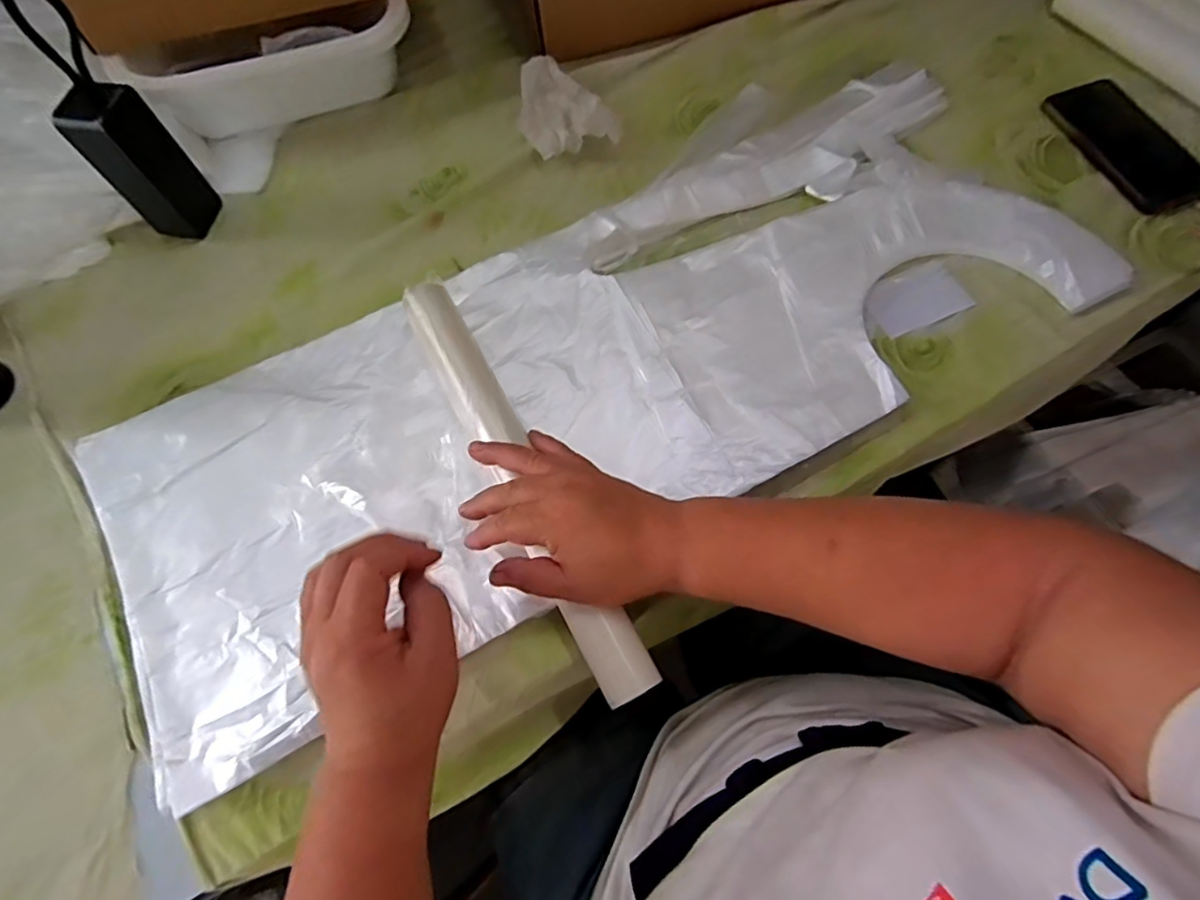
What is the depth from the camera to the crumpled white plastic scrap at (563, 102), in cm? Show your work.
Edges: (545, 55), (545, 160)
True span parallel to the image plane: about 11.1 cm
Apparent span = 160 - 55 = 105 px
Focal length: about 580 px
Distance = focal length * true span / apparent span = 580 * 11.1 / 105 = 61.3 cm
